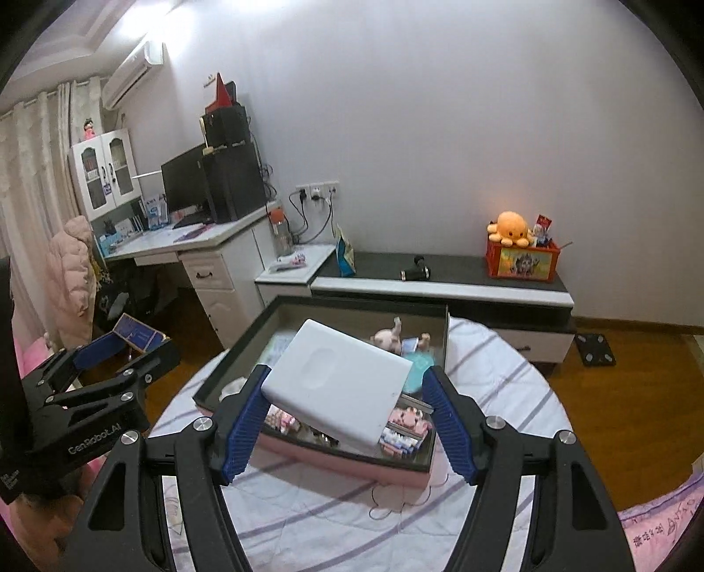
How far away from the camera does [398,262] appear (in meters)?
1.273

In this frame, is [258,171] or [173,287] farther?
[173,287]

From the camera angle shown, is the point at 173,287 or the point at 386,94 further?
the point at 173,287

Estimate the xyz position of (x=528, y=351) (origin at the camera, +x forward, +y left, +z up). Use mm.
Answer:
(996, -809, -222)

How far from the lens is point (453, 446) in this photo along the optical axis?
0.076 m

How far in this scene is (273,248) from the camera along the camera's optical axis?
1419mm

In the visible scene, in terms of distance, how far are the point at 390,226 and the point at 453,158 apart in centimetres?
47.0

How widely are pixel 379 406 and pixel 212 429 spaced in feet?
0.187

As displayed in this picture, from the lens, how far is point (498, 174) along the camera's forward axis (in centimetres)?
98.8

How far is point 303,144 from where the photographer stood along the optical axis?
1.204 m

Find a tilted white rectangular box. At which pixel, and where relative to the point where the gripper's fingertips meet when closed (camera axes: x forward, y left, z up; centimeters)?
(339, 383), offset (-3.3, 0.4, 0.7)

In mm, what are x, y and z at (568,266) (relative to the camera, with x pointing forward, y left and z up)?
(1066, -1174, 185)

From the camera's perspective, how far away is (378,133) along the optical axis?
107.0 cm

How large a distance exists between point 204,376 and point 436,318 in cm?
37.2

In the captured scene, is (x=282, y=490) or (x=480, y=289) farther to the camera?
(x=480, y=289)

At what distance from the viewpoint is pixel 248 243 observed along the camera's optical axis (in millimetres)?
1231

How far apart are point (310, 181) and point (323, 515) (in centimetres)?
139.5

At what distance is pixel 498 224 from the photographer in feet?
3.240
